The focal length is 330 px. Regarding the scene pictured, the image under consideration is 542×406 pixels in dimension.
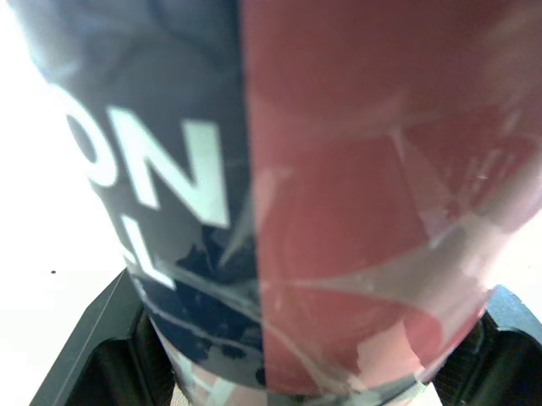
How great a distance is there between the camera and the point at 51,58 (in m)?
0.038

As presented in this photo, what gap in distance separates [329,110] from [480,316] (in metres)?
0.053

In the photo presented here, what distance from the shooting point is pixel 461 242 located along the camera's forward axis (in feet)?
0.149

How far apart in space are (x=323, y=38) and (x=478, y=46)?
0.016 meters

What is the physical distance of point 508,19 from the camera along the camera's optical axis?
0.032 m

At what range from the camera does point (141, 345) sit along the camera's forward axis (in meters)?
0.063

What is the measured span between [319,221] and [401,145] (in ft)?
0.041

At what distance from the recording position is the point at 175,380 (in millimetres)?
72

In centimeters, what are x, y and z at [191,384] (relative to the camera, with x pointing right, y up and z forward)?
(-1.5, -3.5, 6.3)

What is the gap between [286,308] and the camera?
47 millimetres

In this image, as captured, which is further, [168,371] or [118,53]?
[168,371]

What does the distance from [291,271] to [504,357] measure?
0.155 ft

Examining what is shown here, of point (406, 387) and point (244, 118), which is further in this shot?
point (406, 387)

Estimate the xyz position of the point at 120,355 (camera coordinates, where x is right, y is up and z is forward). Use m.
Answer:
(-0.028, -0.029, 0.061)

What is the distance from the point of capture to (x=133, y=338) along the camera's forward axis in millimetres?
61

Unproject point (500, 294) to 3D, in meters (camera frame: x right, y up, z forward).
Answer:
(0.046, -0.018, 0.066)

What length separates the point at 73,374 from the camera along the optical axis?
5.5 centimetres

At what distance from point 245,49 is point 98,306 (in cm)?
5.8

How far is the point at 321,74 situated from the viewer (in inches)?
1.31

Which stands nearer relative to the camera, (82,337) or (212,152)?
(212,152)
